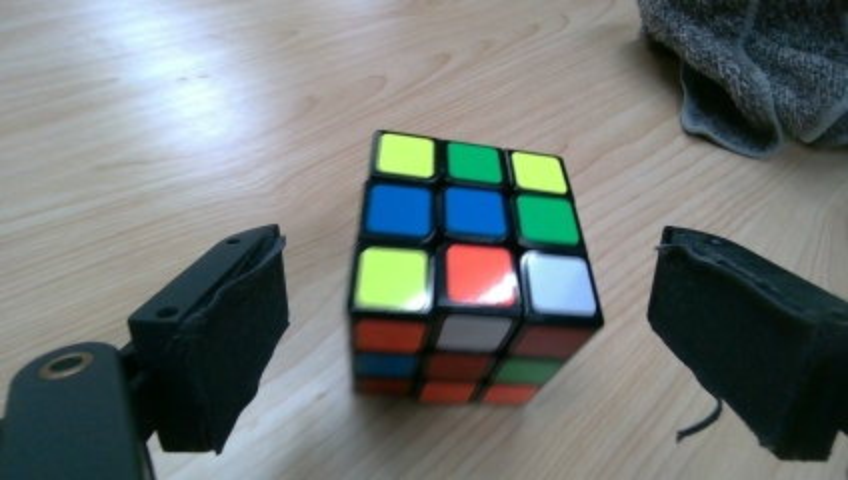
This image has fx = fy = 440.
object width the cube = 5.1 centimetres.
